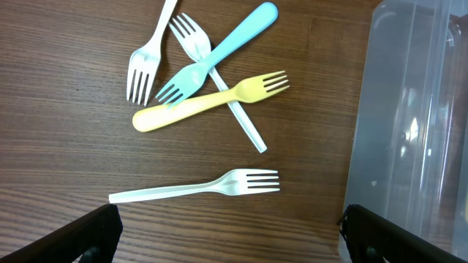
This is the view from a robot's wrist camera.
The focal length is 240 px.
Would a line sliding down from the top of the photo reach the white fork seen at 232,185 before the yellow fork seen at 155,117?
no

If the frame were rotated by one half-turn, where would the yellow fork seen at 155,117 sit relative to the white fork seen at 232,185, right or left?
right

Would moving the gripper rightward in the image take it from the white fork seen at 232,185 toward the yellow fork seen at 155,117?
no

